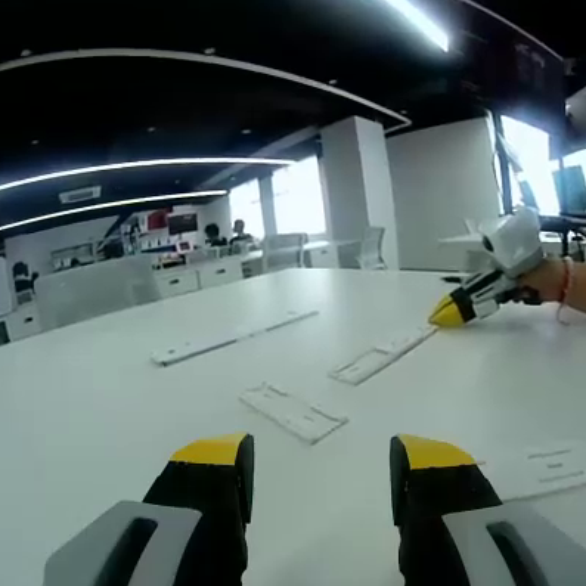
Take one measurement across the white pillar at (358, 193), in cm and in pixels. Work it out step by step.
Physical span ≈ 92.2 cm
Edge pixels: (325, 197), (392, 190)
Span in the image = √((392 − 325)² + (197 − 190)²) = 67 px
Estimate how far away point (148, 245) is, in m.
5.22
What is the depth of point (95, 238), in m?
4.99
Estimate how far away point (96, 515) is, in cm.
13.0
